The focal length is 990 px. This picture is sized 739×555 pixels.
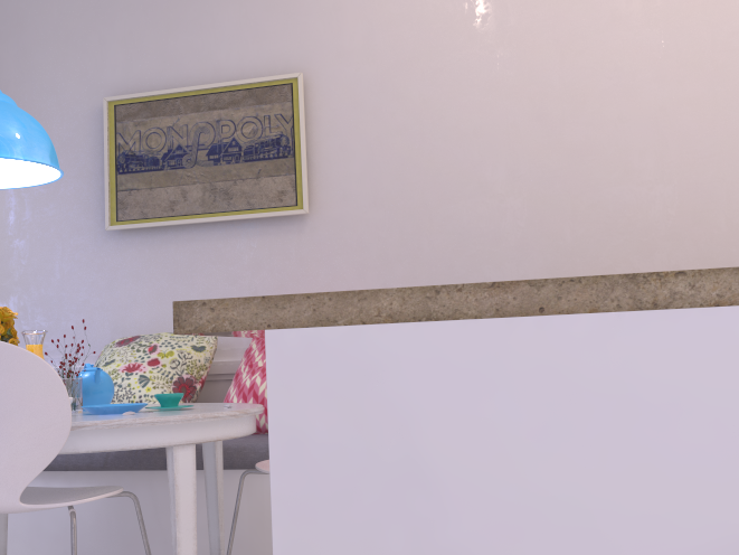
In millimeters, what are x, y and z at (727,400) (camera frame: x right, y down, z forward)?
(411, 140, 1187)

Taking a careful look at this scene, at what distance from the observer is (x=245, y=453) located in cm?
352

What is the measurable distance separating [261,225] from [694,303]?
3.31 meters

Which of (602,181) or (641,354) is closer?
(641,354)

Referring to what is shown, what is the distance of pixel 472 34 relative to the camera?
4.25 meters

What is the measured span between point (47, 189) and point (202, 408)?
2144mm

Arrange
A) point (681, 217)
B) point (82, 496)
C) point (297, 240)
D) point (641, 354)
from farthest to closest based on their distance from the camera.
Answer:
point (297, 240), point (681, 217), point (82, 496), point (641, 354)

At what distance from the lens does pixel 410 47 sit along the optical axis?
4.30m

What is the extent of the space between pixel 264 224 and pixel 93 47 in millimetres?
1245

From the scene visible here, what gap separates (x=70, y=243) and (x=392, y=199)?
1.55m

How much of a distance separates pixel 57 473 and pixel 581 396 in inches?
115

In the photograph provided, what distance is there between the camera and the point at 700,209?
4.00 m

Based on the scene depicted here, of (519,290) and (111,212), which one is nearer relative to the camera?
(519,290)

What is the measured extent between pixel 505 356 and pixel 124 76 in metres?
3.75

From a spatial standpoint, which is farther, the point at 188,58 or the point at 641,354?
the point at 188,58

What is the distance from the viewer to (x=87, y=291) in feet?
14.9

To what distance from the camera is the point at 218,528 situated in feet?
10.9

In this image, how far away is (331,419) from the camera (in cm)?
128

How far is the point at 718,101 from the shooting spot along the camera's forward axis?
4.02m

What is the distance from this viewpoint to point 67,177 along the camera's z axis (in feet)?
15.1

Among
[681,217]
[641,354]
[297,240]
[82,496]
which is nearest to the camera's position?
[641,354]

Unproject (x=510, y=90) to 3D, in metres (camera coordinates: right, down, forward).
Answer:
(0.59, -0.79, 4.20)

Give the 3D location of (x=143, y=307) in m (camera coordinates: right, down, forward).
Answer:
(-1.03, 0.14, 4.48)
